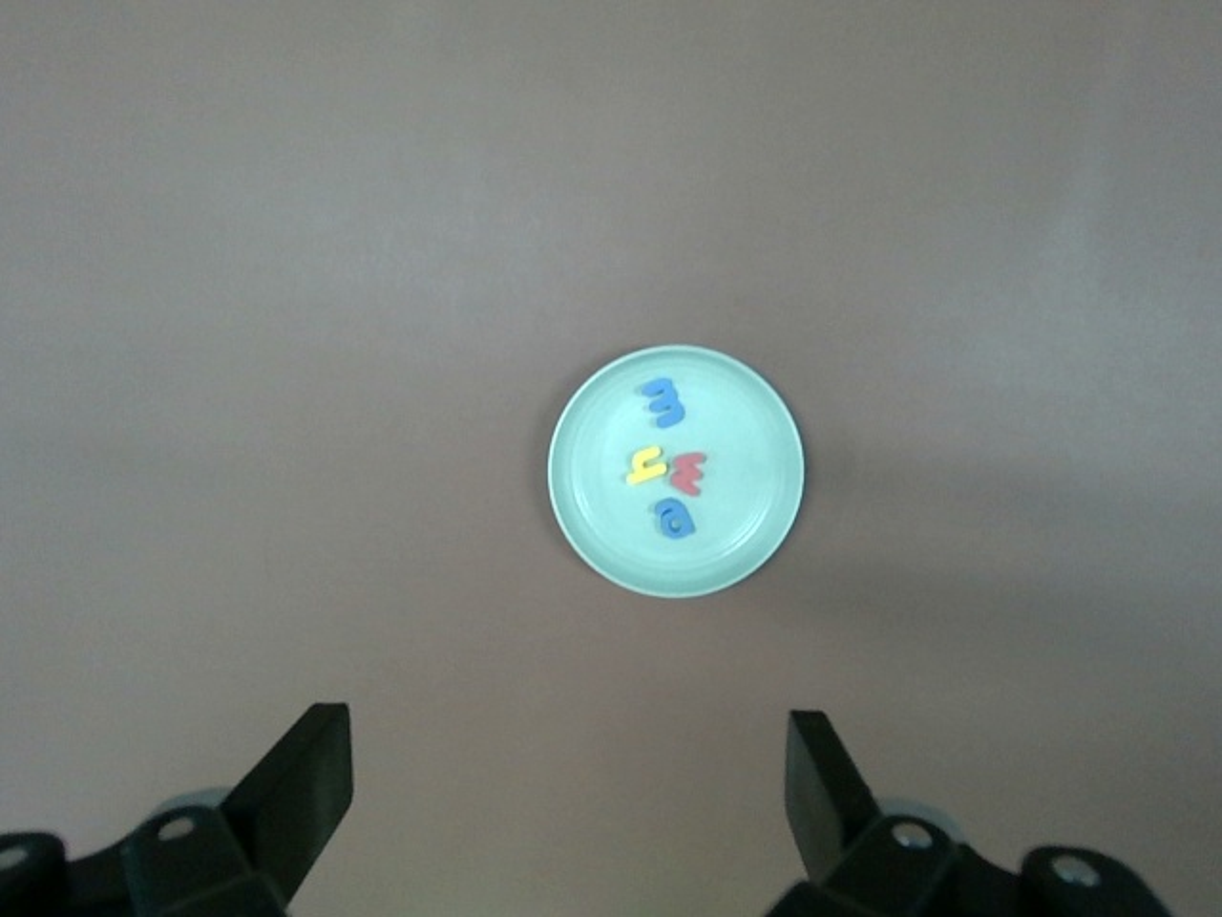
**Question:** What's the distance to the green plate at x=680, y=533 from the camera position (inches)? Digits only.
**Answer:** 23.8

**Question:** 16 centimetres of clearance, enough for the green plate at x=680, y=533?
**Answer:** No

